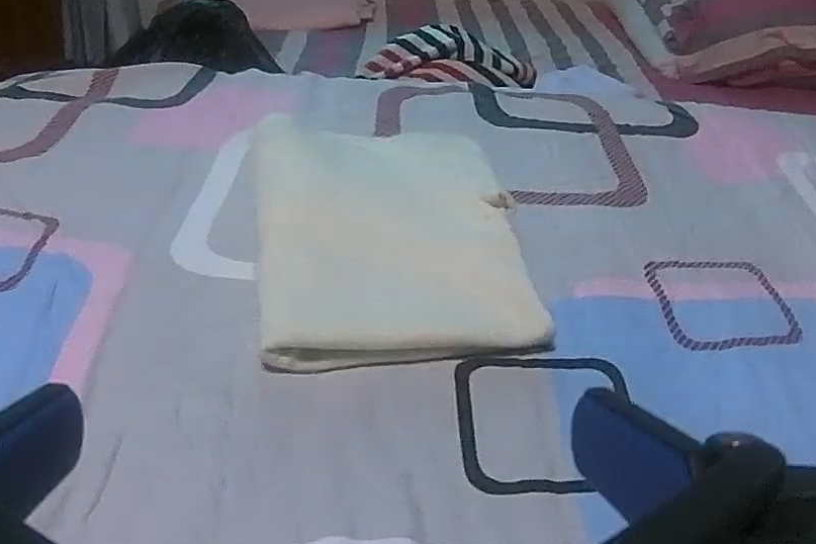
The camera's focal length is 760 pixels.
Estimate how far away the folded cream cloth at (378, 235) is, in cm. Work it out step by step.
Real span ≈ 19.7 cm
Edges: (258, 245), (511, 225)
Span in pixels = √((511 − 258)² + (245 − 225)²) = 254 px
Depth = focal length × real span / span in pixels = 760 × 19.7 / 254 = 58.9 cm
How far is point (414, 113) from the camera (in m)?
0.802
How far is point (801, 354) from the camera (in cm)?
45.0
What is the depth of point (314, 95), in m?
0.844
